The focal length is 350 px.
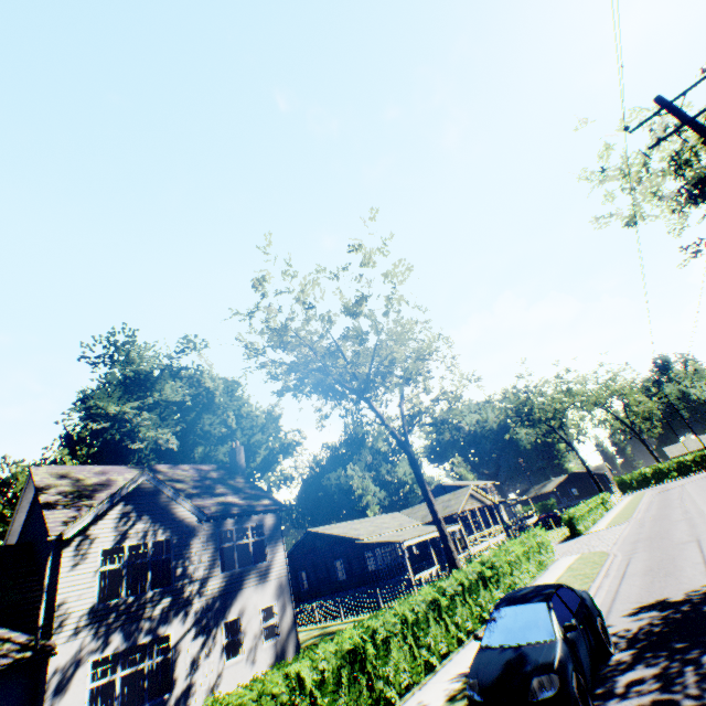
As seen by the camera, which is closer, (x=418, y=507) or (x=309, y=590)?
(x=309, y=590)

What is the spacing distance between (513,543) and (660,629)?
1079cm

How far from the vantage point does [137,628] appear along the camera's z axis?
1359 cm

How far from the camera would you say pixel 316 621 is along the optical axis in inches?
988

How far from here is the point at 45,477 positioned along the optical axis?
671 inches

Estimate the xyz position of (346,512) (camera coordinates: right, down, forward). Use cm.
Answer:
(-115, 3011, 6669)

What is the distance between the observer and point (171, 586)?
15102 millimetres

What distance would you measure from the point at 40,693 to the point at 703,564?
894 inches

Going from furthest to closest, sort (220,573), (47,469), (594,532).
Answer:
(594,532)
(47,469)
(220,573)

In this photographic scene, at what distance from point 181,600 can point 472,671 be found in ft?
44.1

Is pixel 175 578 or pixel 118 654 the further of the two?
pixel 175 578

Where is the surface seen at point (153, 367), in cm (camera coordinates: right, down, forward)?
(-2545, 190, 4512)

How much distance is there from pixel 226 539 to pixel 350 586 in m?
13.1

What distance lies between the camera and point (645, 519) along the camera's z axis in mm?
26688

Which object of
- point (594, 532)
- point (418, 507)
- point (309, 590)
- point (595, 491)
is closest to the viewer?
point (594, 532)

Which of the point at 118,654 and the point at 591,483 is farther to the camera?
the point at 591,483

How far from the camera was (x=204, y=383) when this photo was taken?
53.7 m

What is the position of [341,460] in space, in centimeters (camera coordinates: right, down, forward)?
(-257, 2390, 7844)

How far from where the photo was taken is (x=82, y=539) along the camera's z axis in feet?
45.0

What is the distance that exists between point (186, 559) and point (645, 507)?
1590 inches

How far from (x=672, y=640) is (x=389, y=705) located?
21.6 ft

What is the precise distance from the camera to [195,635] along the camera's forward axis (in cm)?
1480

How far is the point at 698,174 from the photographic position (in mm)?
19703
